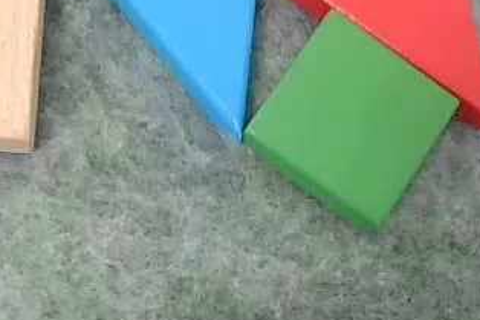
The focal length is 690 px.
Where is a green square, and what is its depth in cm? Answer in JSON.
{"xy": [352, 120], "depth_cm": 14.4}
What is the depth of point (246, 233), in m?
0.146
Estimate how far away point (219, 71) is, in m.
0.144
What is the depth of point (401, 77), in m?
0.148
